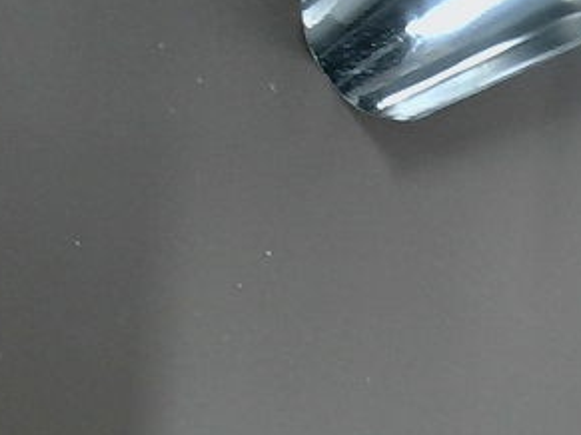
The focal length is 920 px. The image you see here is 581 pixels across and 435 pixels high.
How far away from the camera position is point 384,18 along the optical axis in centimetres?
33.5

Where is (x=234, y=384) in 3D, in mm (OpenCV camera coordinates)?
(-21, 63, 351)

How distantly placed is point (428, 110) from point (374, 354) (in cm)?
9.4

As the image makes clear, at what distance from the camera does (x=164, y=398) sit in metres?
0.35

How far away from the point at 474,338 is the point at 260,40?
139 mm

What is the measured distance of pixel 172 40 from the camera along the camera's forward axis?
1.167 ft

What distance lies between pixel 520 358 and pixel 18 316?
189mm

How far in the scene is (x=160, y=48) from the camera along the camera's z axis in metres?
0.36

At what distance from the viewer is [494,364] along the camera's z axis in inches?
13.73

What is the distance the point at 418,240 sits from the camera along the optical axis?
1.152 ft

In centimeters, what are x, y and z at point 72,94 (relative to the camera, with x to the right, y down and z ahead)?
(-8.0, -4.5, 35.6)

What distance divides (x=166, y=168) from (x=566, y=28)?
0.15 m

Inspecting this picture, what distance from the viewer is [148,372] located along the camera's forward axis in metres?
0.35

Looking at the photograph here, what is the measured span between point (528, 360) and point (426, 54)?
0.403 ft

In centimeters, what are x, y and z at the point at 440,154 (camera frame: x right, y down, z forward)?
(5.7, -2.4, 35.2)

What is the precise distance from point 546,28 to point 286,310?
0.14 metres

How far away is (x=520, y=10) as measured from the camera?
330 millimetres

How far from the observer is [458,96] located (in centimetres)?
33.0
